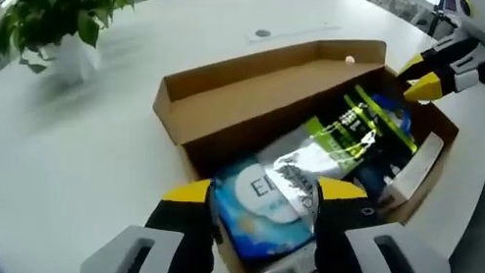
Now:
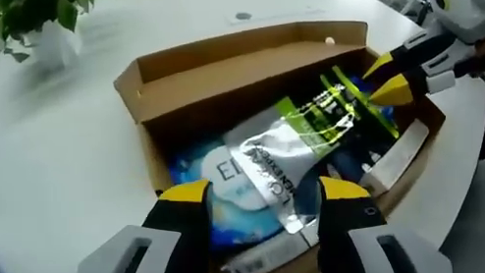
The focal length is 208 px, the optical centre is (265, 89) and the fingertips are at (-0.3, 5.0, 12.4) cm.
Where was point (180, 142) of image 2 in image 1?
[216, 162]
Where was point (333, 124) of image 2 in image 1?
[357, 141]
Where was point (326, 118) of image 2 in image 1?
[350, 135]
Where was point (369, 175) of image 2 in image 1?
[390, 186]
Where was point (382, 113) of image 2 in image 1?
[401, 128]
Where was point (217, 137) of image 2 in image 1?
[250, 156]
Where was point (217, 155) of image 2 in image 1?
[251, 173]
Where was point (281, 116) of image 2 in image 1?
[310, 135]
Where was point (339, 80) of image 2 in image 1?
[361, 98]
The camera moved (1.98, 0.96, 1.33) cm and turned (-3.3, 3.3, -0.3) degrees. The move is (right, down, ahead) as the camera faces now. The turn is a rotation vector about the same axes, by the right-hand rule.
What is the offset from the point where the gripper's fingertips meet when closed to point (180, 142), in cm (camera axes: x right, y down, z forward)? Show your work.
Match in image 1: (216, 162)
Lens distortion: too large to triangulate
Depth by eye ≈ 18.2 cm
Right of the camera ≈ -8.1 cm
Down from the camera ≈ 5.1 cm
Offset = (right, down, depth) − fingertips = (-8.1, 5.1, 18.2) − (-0.3, 5.0, 12.4) = (-7.8, 0.1, 5.8) cm
Is that point where the fingertips would close? no
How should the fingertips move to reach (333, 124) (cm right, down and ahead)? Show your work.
Match in image 1: (357, 141)
Lens distortion: too large to triangulate
Depth by eye ≈ 20.7 cm
Right of the camera ≈ 7.1 cm
Down from the camera ≈ 3.6 cm
Offset = (right, down, depth) − fingertips = (7.1, 3.6, 20.7) − (-0.3, 5.0, 12.4) = (7.4, -1.4, 8.3) cm
Is that point where the fingertips would close? no
